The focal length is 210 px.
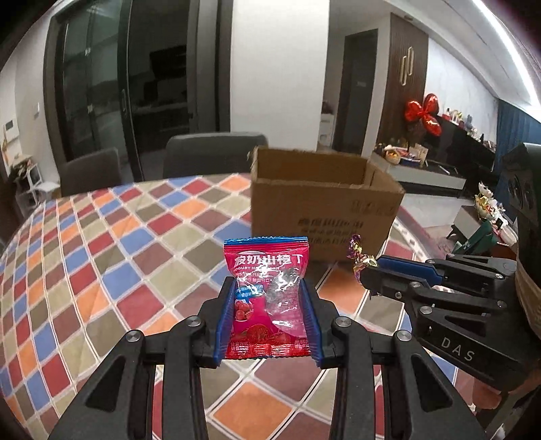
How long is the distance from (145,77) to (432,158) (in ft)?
11.78

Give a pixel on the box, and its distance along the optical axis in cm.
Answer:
(321, 210), 27.9 cm

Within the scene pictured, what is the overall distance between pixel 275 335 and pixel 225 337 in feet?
0.11

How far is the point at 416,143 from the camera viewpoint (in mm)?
1944

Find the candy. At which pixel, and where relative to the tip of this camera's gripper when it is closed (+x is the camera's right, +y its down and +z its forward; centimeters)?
[360, 257], offset (7.2, -1.4, 1.8)

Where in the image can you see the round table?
(84, 243)

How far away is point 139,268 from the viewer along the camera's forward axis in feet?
1.05

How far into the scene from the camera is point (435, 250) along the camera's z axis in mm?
377

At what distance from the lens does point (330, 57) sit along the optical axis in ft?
8.55

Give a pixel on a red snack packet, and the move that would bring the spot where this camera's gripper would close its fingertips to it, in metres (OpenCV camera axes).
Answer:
(268, 297), offset (0.001, 0.002, -0.019)

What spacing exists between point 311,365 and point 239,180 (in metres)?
0.50

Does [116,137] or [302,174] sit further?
[116,137]

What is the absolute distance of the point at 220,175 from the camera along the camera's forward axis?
23.83 inches

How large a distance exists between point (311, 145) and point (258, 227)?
124.3 centimetres

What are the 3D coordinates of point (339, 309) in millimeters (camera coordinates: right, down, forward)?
(106, 118, 282)

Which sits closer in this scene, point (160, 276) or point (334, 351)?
point (334, 351)

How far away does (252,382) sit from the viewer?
0.20 metres

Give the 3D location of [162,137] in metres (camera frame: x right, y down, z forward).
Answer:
(-1.013, -0.893, 1.670)

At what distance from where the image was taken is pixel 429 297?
0.09 metres

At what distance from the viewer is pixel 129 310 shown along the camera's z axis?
0.26 meters
